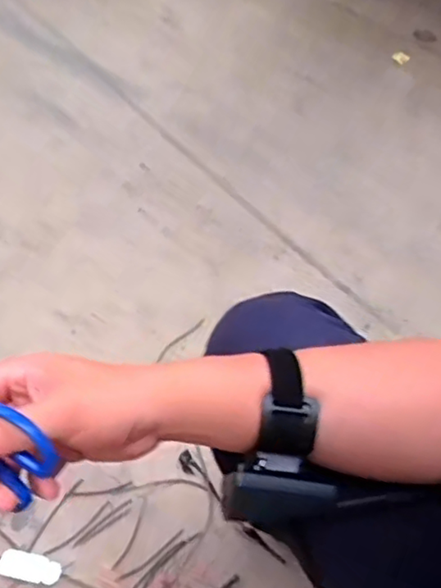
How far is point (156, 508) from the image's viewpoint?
2.967 feet

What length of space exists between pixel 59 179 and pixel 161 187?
224 millimetres

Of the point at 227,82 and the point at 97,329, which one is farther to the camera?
the point at 227,82

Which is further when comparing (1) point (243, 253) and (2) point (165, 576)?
(1) point (243, 253)

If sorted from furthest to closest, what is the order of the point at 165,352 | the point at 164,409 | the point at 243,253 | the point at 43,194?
1. the point at 43,194
2. the point at 243,253
3. the point at 165,352
4. the point at 164,409

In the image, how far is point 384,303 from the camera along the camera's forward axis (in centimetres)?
114.0

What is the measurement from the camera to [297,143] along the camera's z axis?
1.342m

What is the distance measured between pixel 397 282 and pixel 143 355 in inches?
19.16

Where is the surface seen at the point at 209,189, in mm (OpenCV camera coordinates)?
(-24, -220, 1329)

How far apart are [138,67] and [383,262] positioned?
2.462 ft

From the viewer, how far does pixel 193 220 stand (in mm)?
1275

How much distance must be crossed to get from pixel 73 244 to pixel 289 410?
0.965 m

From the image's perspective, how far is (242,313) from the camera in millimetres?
496

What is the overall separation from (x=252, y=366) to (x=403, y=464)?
0.374 feet

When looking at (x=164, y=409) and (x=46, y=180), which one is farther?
(x=46, y=180)

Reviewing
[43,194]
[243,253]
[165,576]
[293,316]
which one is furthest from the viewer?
[43,194]

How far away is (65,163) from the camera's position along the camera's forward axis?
4.564ft

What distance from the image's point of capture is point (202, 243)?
1.243 metres

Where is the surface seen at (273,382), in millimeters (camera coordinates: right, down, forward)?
(33, 55, 379)

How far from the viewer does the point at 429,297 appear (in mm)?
1145

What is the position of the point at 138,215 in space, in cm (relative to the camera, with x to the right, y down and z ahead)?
(-17.1, -16.2, 130.2)

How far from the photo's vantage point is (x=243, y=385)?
1.233 feet

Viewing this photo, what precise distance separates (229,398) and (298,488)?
0.074 meters
